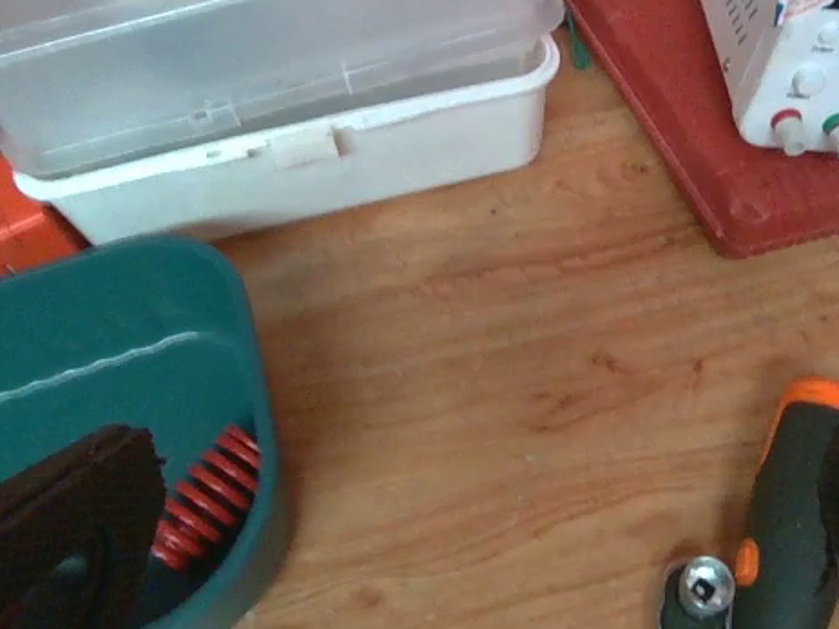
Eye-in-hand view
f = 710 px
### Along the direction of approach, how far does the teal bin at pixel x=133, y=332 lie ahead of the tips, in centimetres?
Approx. 20 centimetres.

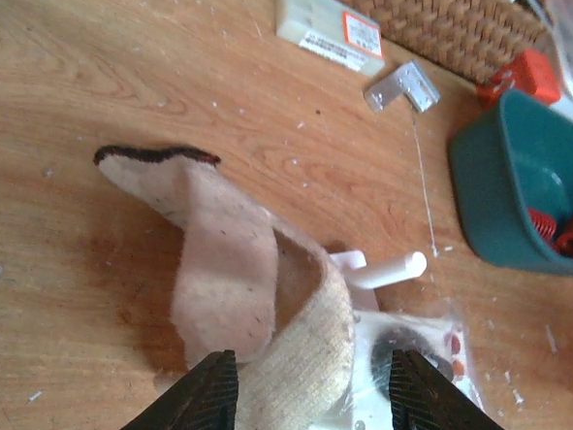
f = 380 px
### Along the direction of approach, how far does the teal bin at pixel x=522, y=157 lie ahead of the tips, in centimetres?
Approx. 36 centimetres.

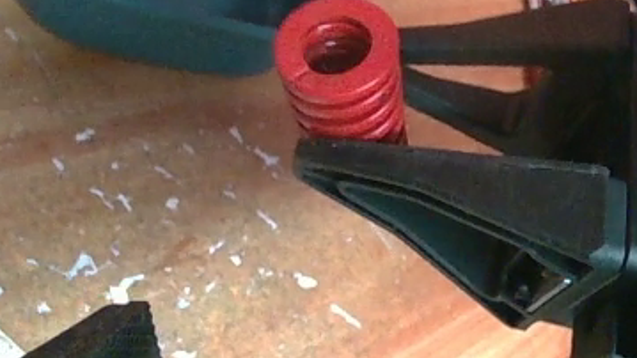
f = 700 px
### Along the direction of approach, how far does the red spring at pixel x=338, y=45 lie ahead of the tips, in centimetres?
Approx. 9 centimetres.

